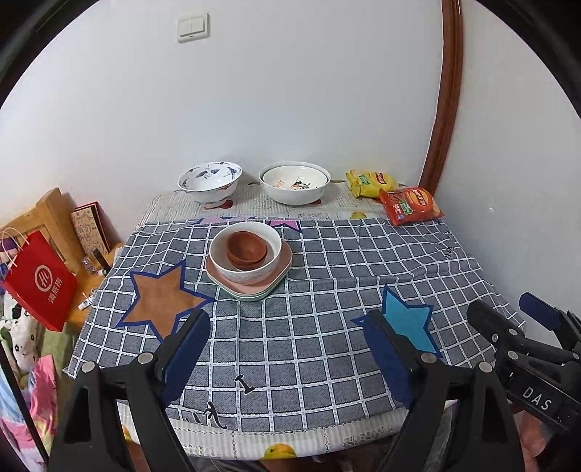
**Question:** From the camera, how far is the wide white bowl at (294, 182)? (in cm) Use a full sentence.
**Answer:** The wide white bowl at (294, 182) lies at roughly 65.9cm from the camera.

**Question:** From the camera, how far is the pink plate at (283, 261)? (in cm) Use a full sentence.
**Answer:** The pink plate at (283, 261) lies at roughly 38.8cm from the camera.

**Question:** From the camera, how far is the checked cloth at (326, 341)? (in cm) Use a full sentence.
**Answer:** The checked cloth at (326, 341) lies at roughly 32.5cm from the camera.

**Question:** From the camera, how far is the blue-patterned bowl at (210, 180)? (in cm) Use a full sentence.
**Answer:** The blue-patterned bowl at (210, 180) lies at roughly 63.0cm from the camera.

**Question:** From the camera, how far is the point at (191, 123)? (in cm) Use a full sentence.
**Answer:** The point at (191, 123) lies at roughly 53.7cm from the camera.

**Question:** From the camera, how far is the green plate at (254, 297)? (in cm) Use a full sentence.
**Answer:** The green plate at (254, 297) lies at roughly 35.3cm from the camera.

**Question:** how far is it the blue-patterned bowl at (210, 180) to the point at (191, 123)
(in cm) Use a full sentence.
**Answer:** The blue-patterned bowl at (210, 180) and the point at (191, 123) are 19.0cm apart.

**Question:** From the camera's point of view, how much farther is the point at (241, 206) than the point at (314, 290)? (in cm) Use a full sentence.
**Answer:** In this image, the point at (241, 206) is behind the point at (314, 290) by roughly 20.5cm.

